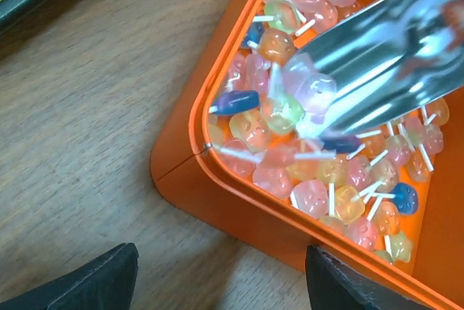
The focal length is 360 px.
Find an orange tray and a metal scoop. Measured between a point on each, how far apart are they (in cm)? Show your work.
Orange tray: at (457, 271), depth ≈ 20.4 cm
Metal scoop: at (429, 37), depth ≈ 17.9 cm
Gap across the image ≈ 12.8 cm
Depth gap = 20.4 - 17.9 = 2.5 cm
Distance = √(gap across the image² + depth gap²) = √(12.8² + 2.5²) = 13.0 cm
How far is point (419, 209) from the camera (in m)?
0.238
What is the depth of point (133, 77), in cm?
16.5
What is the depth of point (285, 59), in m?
0.199
